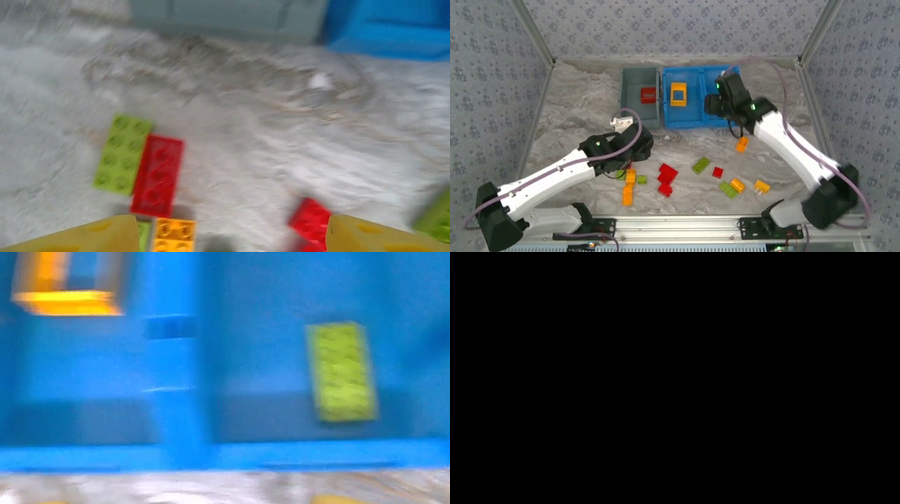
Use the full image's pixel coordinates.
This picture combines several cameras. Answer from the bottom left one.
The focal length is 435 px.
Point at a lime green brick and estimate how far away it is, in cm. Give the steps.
Position in the image: (341, 371)
Opposite edges: (336, 323), (347, 422)
Size in pixels = sqrt((347 - 336)**2 + (422 - 323)**2) = 100 px
Real size ~ 6.5 cm
Depth = focal length * real size / size in pixels = 435 * 6.5 / 100 = 28.3 cm
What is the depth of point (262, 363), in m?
0.31
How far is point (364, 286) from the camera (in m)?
0.31
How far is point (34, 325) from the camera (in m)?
0.35
